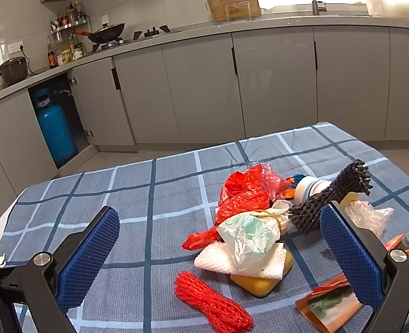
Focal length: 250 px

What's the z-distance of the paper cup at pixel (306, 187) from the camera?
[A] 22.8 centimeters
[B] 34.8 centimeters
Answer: B
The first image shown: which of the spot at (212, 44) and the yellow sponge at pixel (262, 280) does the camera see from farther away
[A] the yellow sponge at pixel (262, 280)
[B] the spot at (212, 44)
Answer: B
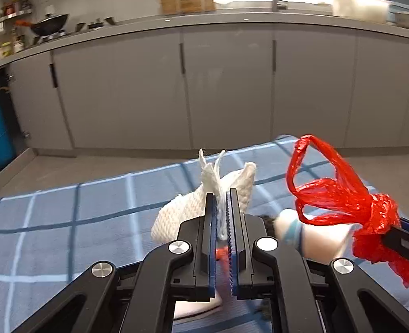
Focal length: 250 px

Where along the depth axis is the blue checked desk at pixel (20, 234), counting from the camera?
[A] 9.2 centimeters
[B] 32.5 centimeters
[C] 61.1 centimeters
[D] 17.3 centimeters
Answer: B
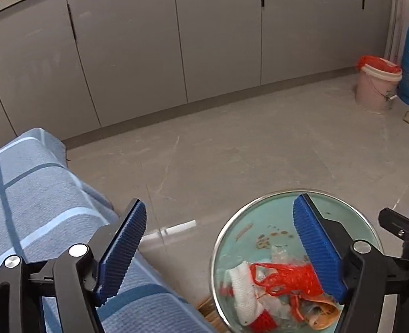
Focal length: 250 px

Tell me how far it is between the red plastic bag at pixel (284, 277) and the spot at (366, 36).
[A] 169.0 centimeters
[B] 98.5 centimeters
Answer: A
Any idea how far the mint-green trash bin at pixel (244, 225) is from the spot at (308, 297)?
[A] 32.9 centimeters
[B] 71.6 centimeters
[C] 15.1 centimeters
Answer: C
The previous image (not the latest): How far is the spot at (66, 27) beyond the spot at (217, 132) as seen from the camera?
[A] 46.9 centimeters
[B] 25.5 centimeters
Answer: B
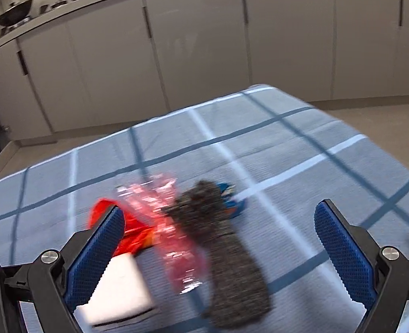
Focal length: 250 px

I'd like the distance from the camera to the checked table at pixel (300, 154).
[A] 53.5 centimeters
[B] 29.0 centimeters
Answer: B
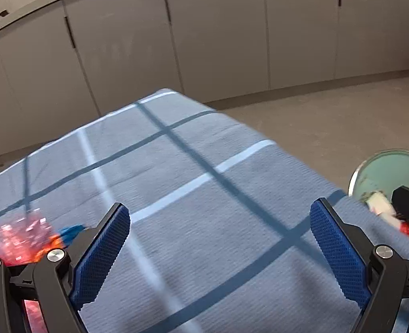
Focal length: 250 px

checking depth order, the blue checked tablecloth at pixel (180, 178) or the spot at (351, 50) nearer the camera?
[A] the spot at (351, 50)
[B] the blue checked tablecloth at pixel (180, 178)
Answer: B
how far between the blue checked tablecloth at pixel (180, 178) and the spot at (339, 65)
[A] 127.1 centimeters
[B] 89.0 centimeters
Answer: A
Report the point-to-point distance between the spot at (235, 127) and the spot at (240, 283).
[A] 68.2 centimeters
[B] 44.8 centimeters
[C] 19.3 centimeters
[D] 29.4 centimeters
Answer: C
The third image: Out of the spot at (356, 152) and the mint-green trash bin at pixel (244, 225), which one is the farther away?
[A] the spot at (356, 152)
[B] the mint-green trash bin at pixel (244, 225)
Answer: A
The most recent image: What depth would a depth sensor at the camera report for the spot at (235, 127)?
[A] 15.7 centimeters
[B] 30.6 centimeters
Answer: B
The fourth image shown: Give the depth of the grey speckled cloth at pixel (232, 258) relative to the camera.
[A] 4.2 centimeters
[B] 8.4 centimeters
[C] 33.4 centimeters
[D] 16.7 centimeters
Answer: D
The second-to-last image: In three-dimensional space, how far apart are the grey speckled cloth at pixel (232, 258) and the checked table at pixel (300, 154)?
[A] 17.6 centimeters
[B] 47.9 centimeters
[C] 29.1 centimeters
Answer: A
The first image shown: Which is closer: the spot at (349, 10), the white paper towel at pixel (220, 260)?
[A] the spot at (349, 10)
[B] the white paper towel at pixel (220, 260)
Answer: B
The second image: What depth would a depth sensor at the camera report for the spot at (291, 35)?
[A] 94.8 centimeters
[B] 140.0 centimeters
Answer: A
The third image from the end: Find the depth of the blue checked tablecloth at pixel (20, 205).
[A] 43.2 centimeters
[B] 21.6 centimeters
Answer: B
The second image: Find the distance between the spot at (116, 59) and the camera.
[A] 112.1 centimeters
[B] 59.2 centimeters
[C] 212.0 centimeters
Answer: A
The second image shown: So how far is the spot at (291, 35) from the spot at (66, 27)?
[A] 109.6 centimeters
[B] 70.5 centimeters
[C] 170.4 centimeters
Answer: C
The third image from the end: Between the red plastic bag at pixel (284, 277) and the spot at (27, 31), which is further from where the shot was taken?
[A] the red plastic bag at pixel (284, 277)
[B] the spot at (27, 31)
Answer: B
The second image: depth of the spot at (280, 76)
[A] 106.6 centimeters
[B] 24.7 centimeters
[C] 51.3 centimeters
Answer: A
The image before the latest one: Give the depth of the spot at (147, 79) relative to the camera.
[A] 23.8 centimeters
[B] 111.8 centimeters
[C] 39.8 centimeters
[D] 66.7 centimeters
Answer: B
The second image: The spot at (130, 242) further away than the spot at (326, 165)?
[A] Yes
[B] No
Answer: B
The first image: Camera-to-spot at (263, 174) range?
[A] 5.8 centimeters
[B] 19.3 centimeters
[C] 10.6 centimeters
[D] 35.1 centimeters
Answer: D
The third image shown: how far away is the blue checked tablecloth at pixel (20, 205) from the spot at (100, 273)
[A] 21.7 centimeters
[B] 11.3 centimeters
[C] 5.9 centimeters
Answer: A
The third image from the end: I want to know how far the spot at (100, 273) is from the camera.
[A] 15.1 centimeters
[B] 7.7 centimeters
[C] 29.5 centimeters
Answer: B
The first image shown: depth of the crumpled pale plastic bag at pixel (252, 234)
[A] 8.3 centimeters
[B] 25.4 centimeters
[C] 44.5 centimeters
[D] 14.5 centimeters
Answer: B
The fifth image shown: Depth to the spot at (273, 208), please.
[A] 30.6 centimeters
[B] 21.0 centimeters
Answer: B
